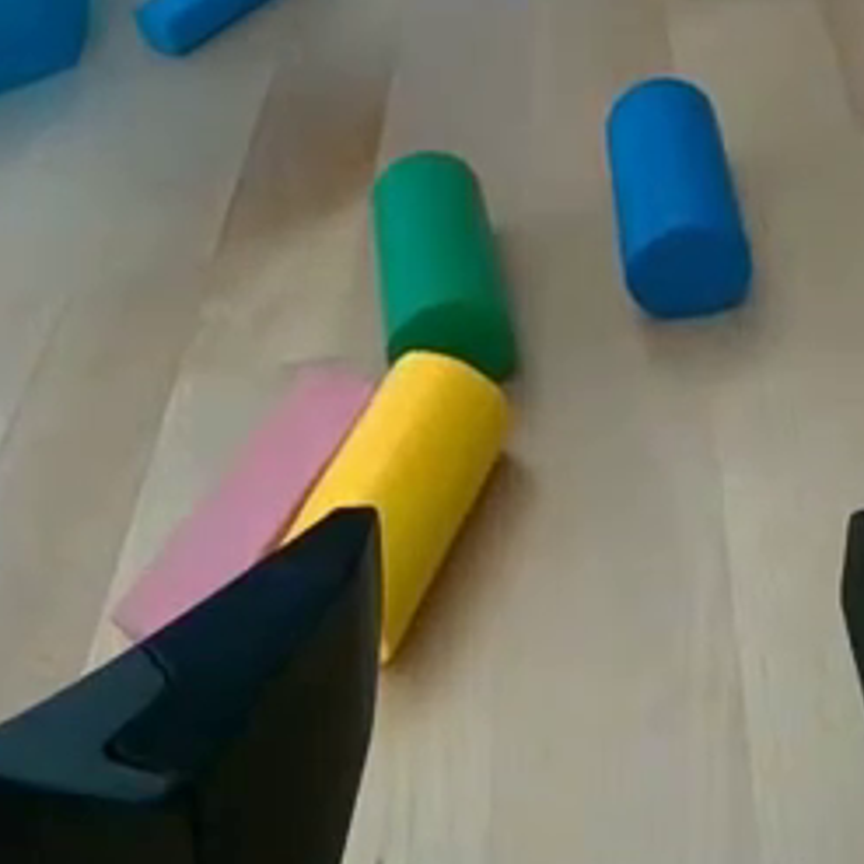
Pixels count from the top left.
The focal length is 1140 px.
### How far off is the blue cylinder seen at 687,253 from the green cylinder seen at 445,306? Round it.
Roughly 0.06 metres

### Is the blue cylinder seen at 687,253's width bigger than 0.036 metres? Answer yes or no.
No

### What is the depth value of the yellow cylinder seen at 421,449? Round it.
Roughly 0.23 metres

